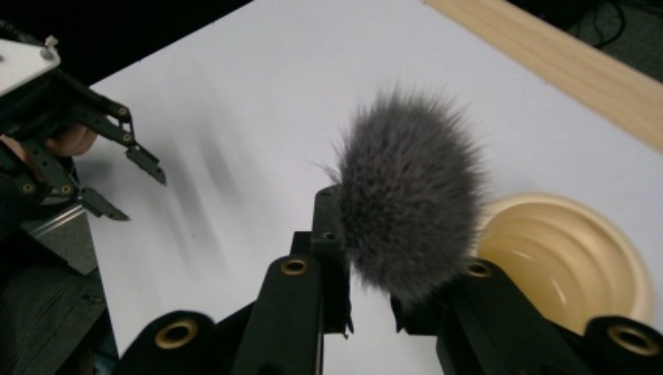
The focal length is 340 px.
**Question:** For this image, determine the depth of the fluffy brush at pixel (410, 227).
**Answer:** 67 mm.

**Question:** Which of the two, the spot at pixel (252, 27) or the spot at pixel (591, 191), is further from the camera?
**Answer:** The spot at pixel (252, 27).

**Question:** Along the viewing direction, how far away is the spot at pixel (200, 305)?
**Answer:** 312 mm.

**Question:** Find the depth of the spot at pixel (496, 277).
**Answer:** 72 mm.

